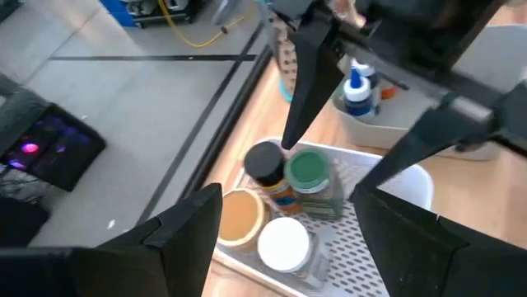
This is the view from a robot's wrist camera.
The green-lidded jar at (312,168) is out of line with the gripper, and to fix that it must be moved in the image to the left.
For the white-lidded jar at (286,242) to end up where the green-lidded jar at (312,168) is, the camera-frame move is 2.8 cm to the right, 6.1 cm up and 3.0 cm forward.
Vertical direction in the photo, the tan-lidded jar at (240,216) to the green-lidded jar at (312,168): up.
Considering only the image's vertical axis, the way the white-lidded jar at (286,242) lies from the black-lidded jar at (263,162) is down.
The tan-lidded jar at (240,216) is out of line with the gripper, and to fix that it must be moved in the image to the right.
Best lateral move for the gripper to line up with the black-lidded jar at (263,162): left.
